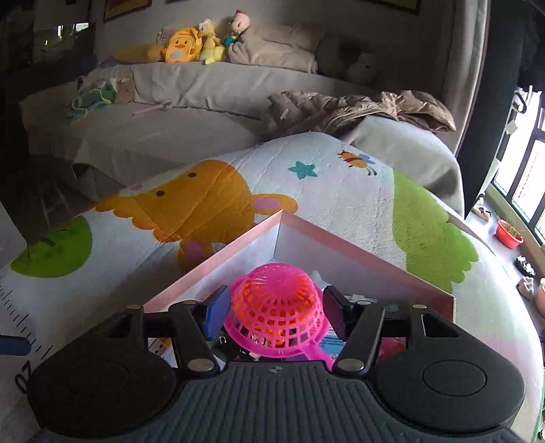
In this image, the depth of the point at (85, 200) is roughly 1095 millimeters.
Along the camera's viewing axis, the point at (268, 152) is 442 millimeters out.
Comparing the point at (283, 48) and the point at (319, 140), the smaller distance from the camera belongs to the point at (319, 140).
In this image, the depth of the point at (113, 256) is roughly 252 millimeters.
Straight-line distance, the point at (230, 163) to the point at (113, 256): 243 millimeters.
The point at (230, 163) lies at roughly 413 millimeters from the camera.
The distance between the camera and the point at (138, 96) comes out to 1337 millimeters.
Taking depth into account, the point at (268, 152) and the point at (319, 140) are 112 millimeters apart.
